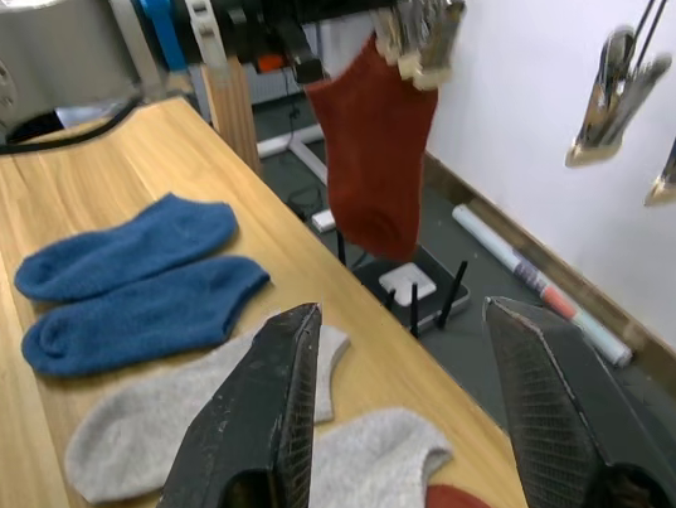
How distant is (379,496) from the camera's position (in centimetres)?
30.5

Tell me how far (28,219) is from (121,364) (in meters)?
0.256

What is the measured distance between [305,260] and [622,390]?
0.425 m

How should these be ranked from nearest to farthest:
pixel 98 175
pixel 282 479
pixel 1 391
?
pixel 282 479, pixel 1 391, pixel 98 175

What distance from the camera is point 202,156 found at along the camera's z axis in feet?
2.048

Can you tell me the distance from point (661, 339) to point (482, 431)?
0.948 meters

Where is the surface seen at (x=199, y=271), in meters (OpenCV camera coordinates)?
(-0.127, 0.016, 0.464)

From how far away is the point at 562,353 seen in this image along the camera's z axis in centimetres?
7.0

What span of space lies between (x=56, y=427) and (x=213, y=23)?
309 mm

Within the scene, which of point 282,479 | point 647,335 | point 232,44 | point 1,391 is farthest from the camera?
point 647,335

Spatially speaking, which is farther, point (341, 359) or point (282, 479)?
point (341, 359)

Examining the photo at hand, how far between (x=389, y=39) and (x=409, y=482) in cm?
27.7

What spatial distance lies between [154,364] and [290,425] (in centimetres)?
37.3

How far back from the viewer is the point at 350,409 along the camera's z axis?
365 millimetres

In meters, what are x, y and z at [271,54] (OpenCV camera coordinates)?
(-0.036, -0.109, 0.275)

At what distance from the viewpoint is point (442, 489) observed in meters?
0.309

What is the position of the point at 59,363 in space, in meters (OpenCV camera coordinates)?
(-0.219, 0.086, 0.396)

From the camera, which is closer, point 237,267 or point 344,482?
point 344,482

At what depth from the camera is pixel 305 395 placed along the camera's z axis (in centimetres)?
7.9

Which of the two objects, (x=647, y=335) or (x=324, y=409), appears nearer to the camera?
(x=324, y=409)

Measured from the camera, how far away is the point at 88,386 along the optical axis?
1.292ft

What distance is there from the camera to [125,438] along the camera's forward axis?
1.176 feet

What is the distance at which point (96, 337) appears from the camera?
0.412m
